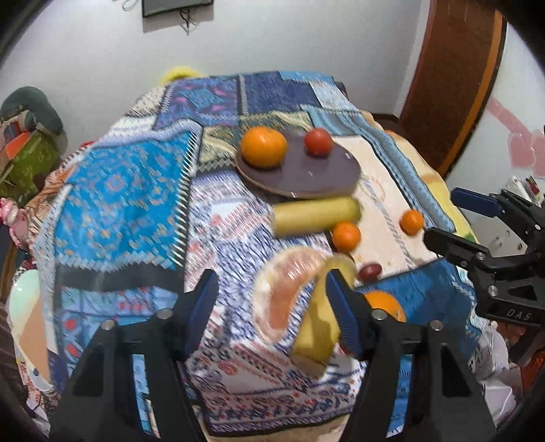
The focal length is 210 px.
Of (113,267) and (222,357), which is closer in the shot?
(222,357)

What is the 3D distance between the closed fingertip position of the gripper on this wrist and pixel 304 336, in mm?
67

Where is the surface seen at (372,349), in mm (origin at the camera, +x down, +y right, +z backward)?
(44, 34, -55)

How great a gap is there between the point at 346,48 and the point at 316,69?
0.332m

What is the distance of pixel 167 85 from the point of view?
17.22 inches

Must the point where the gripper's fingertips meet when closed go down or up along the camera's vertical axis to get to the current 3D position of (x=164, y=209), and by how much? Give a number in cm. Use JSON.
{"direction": "up", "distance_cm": 4.8}

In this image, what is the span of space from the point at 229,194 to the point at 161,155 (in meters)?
0.163

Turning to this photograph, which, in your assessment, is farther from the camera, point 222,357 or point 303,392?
point 222,357

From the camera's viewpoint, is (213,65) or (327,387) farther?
(213,65)

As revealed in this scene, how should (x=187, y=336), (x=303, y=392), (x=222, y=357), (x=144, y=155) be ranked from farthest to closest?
(x=144, y=155) > (x=222, y=357) > (x=303, y=392) > (x=187, y=336)

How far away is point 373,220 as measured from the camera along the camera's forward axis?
26.7 centimetres

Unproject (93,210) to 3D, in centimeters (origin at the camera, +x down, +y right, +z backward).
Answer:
(-1.1, -24.4, -20.8)

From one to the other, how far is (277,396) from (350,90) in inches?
78.16

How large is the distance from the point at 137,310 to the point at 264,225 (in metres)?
0.173

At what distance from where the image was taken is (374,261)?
0.224m

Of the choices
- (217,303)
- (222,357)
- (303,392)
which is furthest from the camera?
(217,303)

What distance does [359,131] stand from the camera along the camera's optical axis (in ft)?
1.381

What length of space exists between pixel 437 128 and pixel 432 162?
0.350m

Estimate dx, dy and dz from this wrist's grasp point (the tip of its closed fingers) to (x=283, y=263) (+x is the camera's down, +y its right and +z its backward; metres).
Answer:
(0.008, 0.011, -0.071)

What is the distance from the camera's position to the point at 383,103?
1.722m

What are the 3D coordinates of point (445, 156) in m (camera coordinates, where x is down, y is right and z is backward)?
(-0.592, 1.622, -1.407)

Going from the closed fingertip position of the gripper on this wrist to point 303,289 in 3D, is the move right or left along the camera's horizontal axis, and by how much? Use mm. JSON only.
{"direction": "right", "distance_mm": 30}

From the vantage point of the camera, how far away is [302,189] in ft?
0.893

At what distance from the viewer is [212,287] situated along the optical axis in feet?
0.335

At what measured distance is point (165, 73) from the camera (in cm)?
90.6

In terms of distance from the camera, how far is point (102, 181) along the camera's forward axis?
23.2 cm

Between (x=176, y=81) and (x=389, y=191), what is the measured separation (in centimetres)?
61.4
